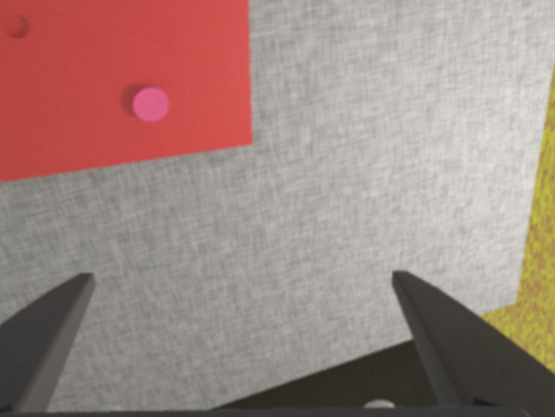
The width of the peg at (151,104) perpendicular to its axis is 1.0 inches.
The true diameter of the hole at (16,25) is 0.6 inches.
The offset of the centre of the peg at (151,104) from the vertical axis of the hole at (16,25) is 4.1 inches.
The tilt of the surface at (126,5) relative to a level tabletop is 0°.
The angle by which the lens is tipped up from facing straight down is 36°.
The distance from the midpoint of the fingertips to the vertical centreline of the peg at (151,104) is 2.3 inches.
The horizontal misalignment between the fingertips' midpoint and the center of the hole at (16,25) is 2.8 inches.
